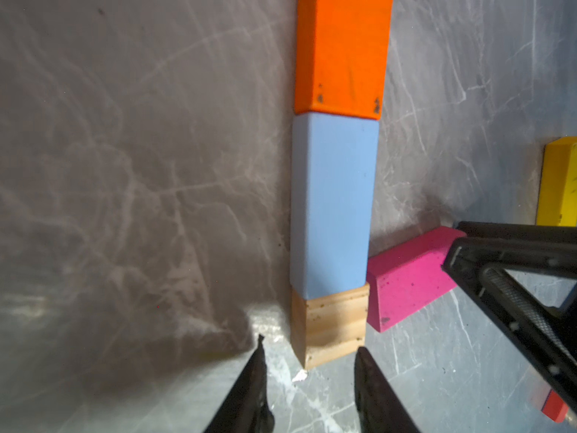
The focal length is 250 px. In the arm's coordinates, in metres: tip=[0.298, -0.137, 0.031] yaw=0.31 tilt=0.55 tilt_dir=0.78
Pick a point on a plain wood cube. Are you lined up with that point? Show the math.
Plain wood cube: pixel (331, 325)
Where the gripper would land: (309, 356)
Gap right in the image ≈ 0.010 m
Gap up in the image ≈ 0.011 m
Image right, in the arm's axes = (cos(yaw), sin(yaw)) = (cos(0.31), sin(0.31)) = (0.952, 0.305)
Image up, in the arm's axes = (-sin(yaw), cos(yaw)) = (-0.305, 0.952)
Move = gap right × image right + gap up × image up = 0.010 × (0.952, 0.305) + 0.011 × (-0.305, 0.952) = (0.006, 0.014) m
Target = tip + move = (0.298, -0.137) + (0.006, 0.014) = (0.304, -0.123) m
Length of the move = √(0.006² + 0.014²) = 0.015 m
Lined up (within 0.02 m)? 0.015 < 0.02, so yes
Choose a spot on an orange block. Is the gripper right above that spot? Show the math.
Orange block: pixel (342, 57)
Where the gripper would land: (309, 356)
Gap right in the image ≈ 0.011 m
Gap up in the image ≈ 0.099 m
Image right, in the arm's axes = (cos(yaw), sin(yaw)) = (cos(0.31), sin(0.31)) = (0.952, 0.305)
Image up, in the arm's axes = (-sin(yaw), cos(yaw)) = (-0.305, 0.952)
Move = gap right × image right + gap up × image up = 0.011 × (0.952, 0.305) + 0.099 × (-0.305, 0.952) = (-0.020, 0.098) m
Target = tip + move = (0.298, -0.137) + (-0.020, 0.098) = (0.278, -0.039) m
Length of the move = √((-0.020)² + 0.098²) = 0.100 m
Lined up (within 0.02 m)? 0.100 ≥ 0.02, so no
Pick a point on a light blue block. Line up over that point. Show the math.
Light blue block: pixel (335, 201)
Where the gripper would land: (309, 356)
Gap right in the image ≈ 0.010 m
Gap up in the image ≈ 0.057 m
Image right, in the arm's axes = (cos(yaw), sin(yaw)) = (cos(0.31), sin(0.31)) = (0.952, 0.305)
Image up, in the arm's axes = (-sin(yaw), cos(yaw)) = (-0.305, 0.952)
Move = gap right × image right + gap up × image up = 0.010 × (0.952, 0.305) + 0.057 × (-0.305, 0.952) = (-0.008, 0.057) m
Target = tip + move = (0.298, -0.137) + (-0.008, 0.057) = (0.290, -0.080) m
Length of the move = √((-0.008)² + 0.057²) = 0.058 m
Lined up before the move (within 0.02 m)? 0.058 ≥ 0.02, so no
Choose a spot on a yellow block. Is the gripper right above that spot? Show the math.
Yellow block: pixel (562, 182)
Where the gripper would land: (309, 356)
Gap right in the image ≈ 0.198 m
Gap up in the image ≈ 0.055 m
Image right, in the arm's axes = (cos(yaw), sin(yaw)) = (cos(0.31), sin(0.31)) = (0.952, 0.305)
Image up, in the arm's axes = (-sin(yaw), cos(yaw)) = (-0.305, 0.952)
Move = gap right × image right + gap up × image up = 0.198 × (0.952, 0.305) + 0.055 × (-0.305, 0.952) = (0.172, 0.113) m
Target = tip + move = (0.298, -0.137) + (0.172, 0.113) = (0.470, -0.024) m
Length of the move = √(0.172² + 0.113²) = 0.206 m
Lined up (within 0.02 m)? 0.206 ≥ 0.02, so no
